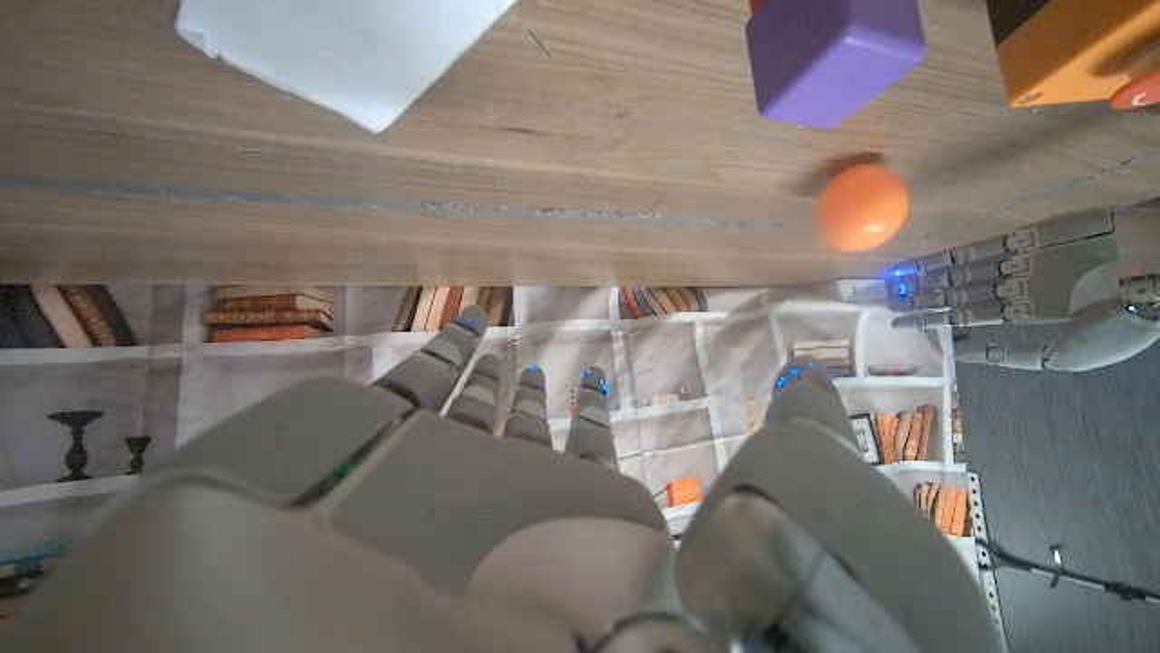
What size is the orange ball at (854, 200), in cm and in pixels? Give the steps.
Physical size ≈ 7.0 cm
Edge pixels: (832, 179), (890, 236)
Size in pixels = √((890 − 832)² + (236 − 179)²) = 81 px
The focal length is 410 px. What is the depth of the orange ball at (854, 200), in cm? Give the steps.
Distance = focal length × physical size / size in pixels = 410 × 7.0 / 81 = 35.4 cm
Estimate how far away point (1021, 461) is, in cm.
147.8
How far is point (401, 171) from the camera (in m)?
0.323
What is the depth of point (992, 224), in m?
0.581
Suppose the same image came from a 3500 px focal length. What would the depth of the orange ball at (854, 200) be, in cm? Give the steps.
Distance = focal length × physical size / size in pixels = 3500 × 7.0 / 81 = 302.5 cm
